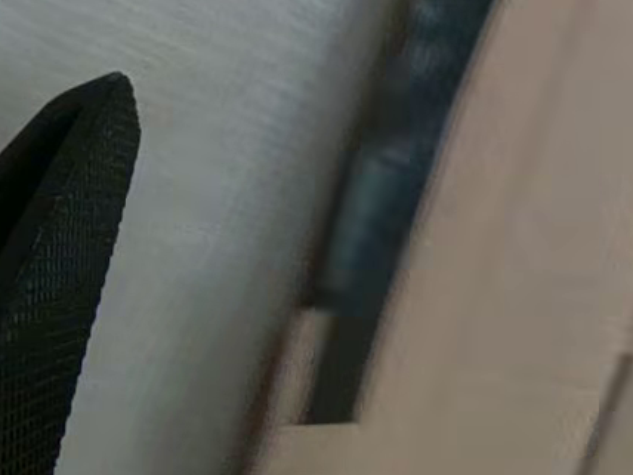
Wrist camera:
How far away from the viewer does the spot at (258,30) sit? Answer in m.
Approx. 0.19 m

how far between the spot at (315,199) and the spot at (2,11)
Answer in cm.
Approx. 7 cm

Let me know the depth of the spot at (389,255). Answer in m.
Approx. 0.20 m

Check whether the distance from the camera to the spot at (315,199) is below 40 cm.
Yes

